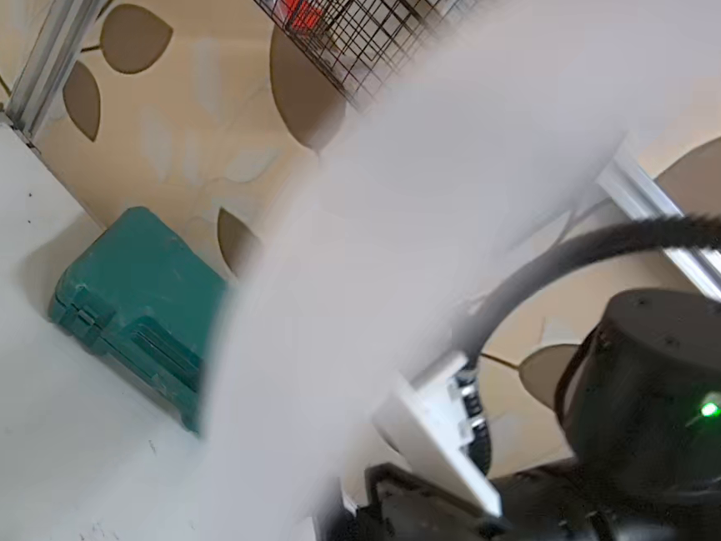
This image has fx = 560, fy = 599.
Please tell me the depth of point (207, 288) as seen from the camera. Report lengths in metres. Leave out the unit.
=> 0.613
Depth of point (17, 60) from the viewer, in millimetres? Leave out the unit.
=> 624
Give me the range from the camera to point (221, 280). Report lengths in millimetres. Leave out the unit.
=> 645
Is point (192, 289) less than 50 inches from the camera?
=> Yes
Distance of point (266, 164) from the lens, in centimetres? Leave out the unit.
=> 65.5
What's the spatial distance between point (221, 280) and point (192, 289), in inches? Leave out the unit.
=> 2.3
